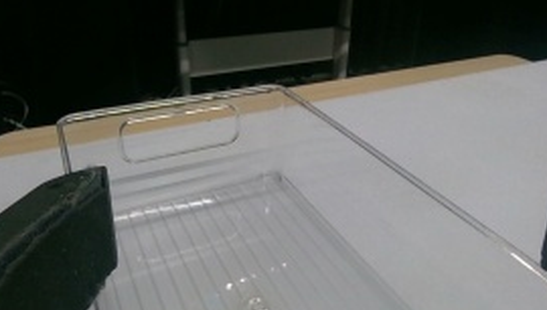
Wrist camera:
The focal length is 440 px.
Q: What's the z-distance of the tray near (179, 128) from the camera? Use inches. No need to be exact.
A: 17 inches
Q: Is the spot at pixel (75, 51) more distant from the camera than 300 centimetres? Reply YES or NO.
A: NO
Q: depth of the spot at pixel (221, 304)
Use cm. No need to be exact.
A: 25 centimetres
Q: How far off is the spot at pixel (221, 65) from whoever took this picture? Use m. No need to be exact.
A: 1.87 metres
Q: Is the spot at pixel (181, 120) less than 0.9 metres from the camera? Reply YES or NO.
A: YES
